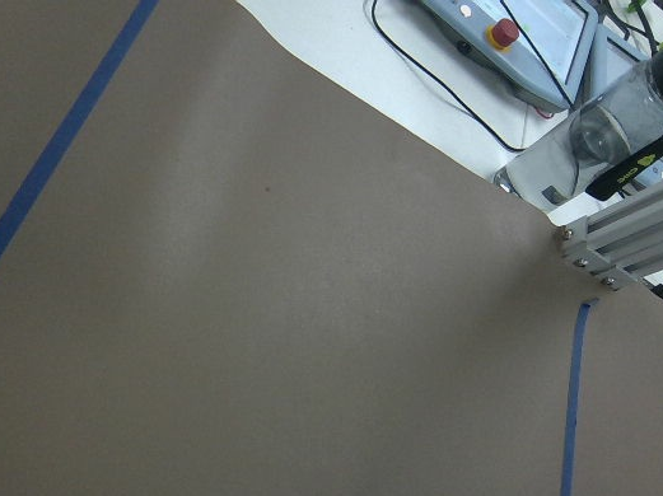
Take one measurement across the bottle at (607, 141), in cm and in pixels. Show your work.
Physical size ≈ 6.5 cm
Edges: (581, 107), (622, 161)
Size in pixels = √((622 − 581)² + (161 − 107)²) = 68 px
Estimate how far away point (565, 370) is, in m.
0.450
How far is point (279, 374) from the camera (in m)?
0.345
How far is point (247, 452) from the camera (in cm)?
32.2
